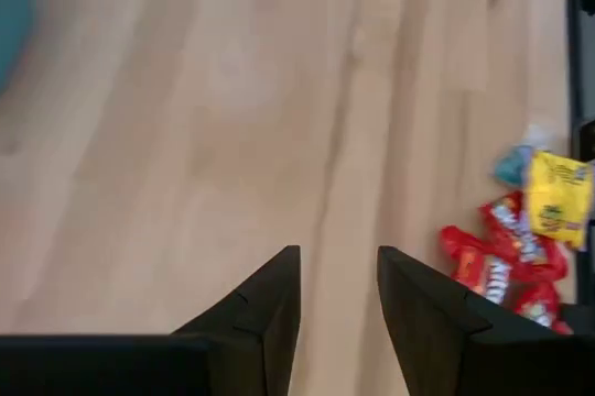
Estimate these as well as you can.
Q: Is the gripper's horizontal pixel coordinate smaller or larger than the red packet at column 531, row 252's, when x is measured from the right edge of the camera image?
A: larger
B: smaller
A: A
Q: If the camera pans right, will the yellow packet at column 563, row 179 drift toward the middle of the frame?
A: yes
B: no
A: A
